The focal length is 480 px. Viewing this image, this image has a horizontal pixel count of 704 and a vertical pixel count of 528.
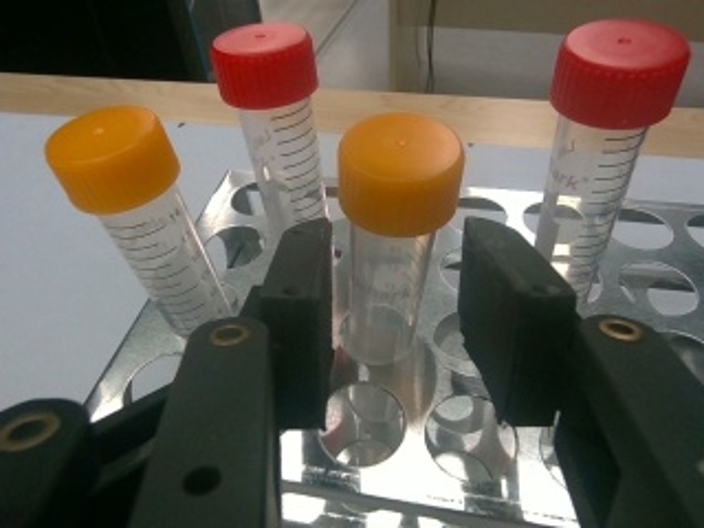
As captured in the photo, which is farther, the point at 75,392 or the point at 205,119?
the point at 205,119

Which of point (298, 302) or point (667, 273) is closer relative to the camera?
point (298, 302)

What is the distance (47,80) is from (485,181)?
0.425 metres

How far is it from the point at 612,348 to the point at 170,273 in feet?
0.284

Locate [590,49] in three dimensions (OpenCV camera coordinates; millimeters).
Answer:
(42, -38, 83)

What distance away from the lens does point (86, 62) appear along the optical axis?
129.1 cm

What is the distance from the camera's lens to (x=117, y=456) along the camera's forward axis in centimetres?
6.5

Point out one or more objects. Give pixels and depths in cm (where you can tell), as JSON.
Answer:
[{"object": "metal rack", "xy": [667, 331]}, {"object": "orange-capped tube", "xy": [397, 232], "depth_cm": 7.7}]

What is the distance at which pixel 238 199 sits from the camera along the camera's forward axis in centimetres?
16.1

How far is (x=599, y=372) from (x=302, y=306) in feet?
0.137

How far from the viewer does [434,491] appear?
9.3 cm

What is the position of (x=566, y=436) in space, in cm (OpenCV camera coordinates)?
(3.4, 2.7, 7.4)

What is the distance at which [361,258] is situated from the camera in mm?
82

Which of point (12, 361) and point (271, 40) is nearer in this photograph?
point (271, 40)

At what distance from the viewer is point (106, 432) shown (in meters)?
0.065

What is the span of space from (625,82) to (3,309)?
26.7 cm

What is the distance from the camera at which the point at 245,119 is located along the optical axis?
10.3cm

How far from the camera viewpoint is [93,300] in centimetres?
23.2
